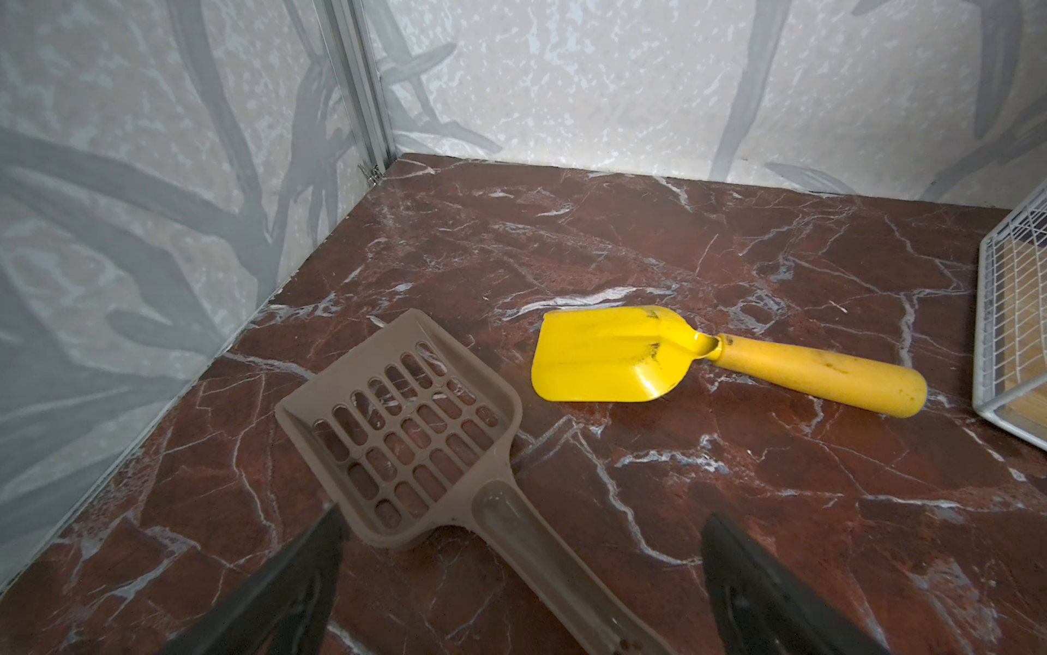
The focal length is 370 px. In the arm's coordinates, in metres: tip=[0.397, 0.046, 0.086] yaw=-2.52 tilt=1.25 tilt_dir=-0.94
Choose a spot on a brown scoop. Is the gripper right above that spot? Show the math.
Brown scoop: pixel (408, 432)
Going straight down, the gripper lands at: (521, 604)
Error right in the picture ≈ -0.061 m
Error up in the picture ≈ 0.072 m
Picture right, in the arm's axes = (cos(yaw), sin(yaw)) = (cos(-2.52), sin(-2.52)) = (-0.813, -0.582)
Picture up, in the arm's axes = (-sin(yaw), cos(yaw)) = (0.582, -0.813)
Move = error right * picture right + error up * picture up = -0.061 * (-0.813, -0.582) + 0.072 * (0.582, -0.813) = (0.091, -0.023) m
Target = tip + move = (0.397, 0.046) + (0.091, -0.023) = (0.488, 0.023) m
Distance to move = sqrt(0.091^2 + (-0.023)^2) = 0.094 m
Lined up (within 0.02 m)? 0.094 >= 0.02, so no
